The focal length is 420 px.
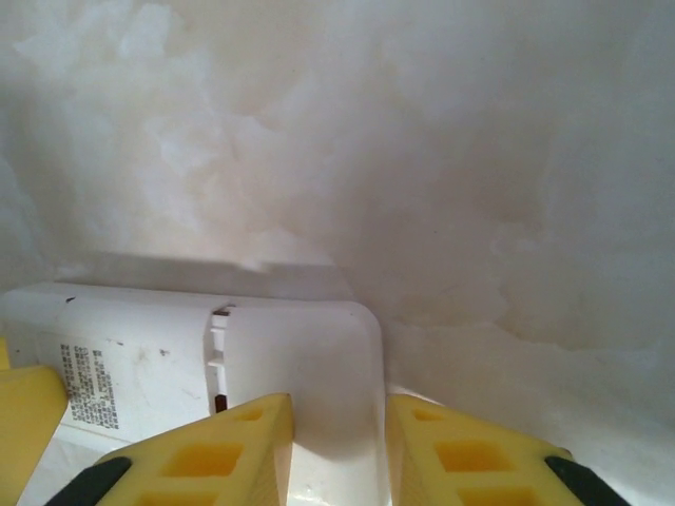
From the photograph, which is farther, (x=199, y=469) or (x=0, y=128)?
(x=0, y=128)

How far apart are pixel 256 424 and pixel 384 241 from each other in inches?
1.93

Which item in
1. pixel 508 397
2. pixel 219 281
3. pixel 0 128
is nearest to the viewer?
pixel 508 397

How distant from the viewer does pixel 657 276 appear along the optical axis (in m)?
0.078

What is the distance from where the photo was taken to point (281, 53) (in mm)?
102

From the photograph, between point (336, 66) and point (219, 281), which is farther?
point (219, 281)

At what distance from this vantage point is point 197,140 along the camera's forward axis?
4.58 inches

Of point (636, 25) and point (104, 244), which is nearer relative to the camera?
point (636, 25)

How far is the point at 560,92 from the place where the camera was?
8.0cm

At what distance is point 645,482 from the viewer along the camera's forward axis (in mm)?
85

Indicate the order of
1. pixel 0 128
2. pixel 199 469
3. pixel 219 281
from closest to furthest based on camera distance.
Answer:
pixel 199 469
pixel 219 281
pixel 0 128

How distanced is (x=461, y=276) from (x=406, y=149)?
0.031 meters

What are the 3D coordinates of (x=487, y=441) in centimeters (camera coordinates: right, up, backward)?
(2.5, -3.1, -7.0)

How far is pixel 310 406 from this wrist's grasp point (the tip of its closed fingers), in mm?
10

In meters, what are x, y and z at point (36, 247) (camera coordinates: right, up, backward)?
(-0.114, 0.004, -0.155)

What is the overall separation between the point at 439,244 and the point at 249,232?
0.052 metres

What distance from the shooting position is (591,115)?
0.256ft

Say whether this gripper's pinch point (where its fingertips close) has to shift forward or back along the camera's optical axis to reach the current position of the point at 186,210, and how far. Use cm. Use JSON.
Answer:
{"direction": "forward", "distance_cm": 2.9}

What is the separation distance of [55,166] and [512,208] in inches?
5.81

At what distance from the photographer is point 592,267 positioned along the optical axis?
0.082 metres

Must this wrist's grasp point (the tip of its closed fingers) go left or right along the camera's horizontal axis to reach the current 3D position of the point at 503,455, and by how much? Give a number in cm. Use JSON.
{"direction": "right", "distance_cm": 2.6}

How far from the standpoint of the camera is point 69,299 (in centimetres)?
12.6

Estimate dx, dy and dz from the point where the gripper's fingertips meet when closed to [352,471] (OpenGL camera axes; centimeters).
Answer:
(0.3, -1.8, -0.8)

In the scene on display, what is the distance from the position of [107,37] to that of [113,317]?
84mm

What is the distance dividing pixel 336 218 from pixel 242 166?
0.101ft

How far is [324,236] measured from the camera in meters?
0.105

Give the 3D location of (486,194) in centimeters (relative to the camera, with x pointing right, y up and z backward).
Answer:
(3.2, 1.3, -8.8)
